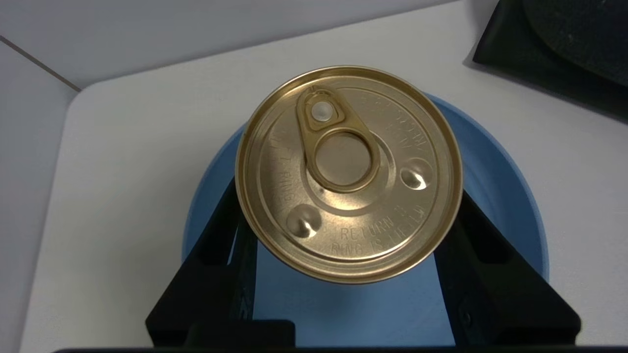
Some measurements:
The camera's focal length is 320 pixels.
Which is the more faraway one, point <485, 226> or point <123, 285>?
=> Point <123, 285>.
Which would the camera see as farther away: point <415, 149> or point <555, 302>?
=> Point <415, 149>.
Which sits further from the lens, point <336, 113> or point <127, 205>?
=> Point <127, 205>.
